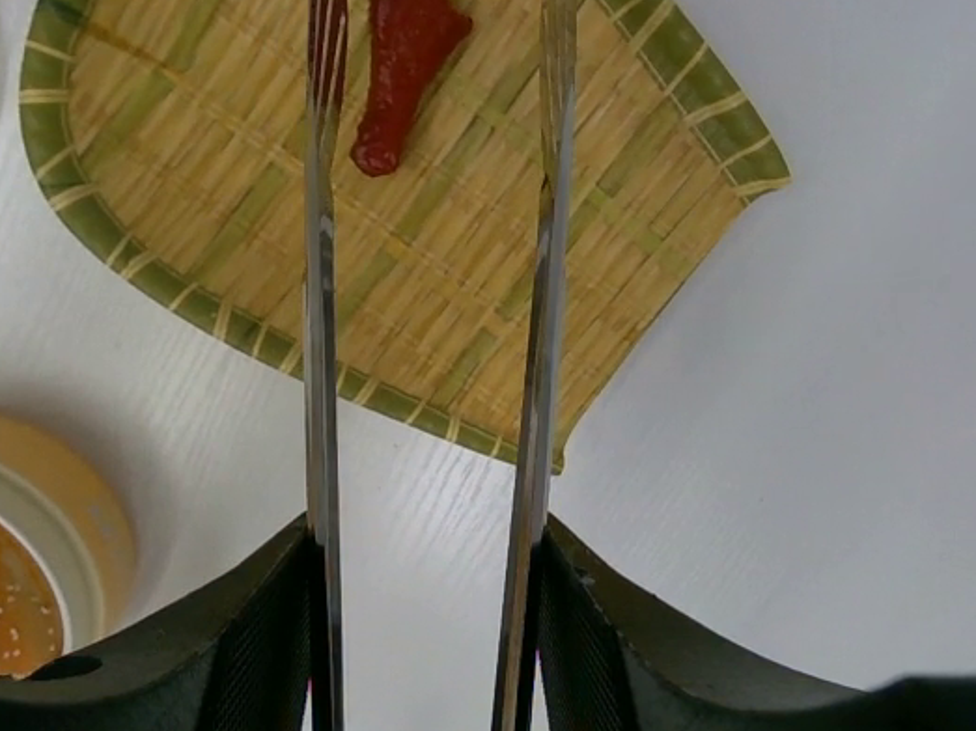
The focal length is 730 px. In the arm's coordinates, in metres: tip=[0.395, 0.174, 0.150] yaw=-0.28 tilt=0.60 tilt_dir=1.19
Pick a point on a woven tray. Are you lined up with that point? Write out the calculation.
Woven tray: at (163, 90)
Where the gripper would land, going straight down: (408, 398)
Offset right in the picture: about -0.076 m
Offset up in the picture: about 0.097 m
Picture right, in the arm's axes = (cos(yaw), sin(yaw)) = (cos(-0.28), sin(-0.28)) = (0.961, -0.276)
Picture up, in the arm's axes = (-sin(yaw), cos(yaw)) = (0.276, 0.961)
Move = offset right * picture right + offset up * picture up = -0.076 * (0.961, -0.276) + 0.097 * (0.276, 0.961) = (-0.046, 0.114) m
Goal = tip + move = (0.395, 0.174) + (-0.046, 0.114) = (0.349, 0.288) m
Length of the move = sqrt((-0.046)^2 + 0.114^2) = 0.123 m
Lined up (within 0.02 m)? 0.123 >= 0.02, so no
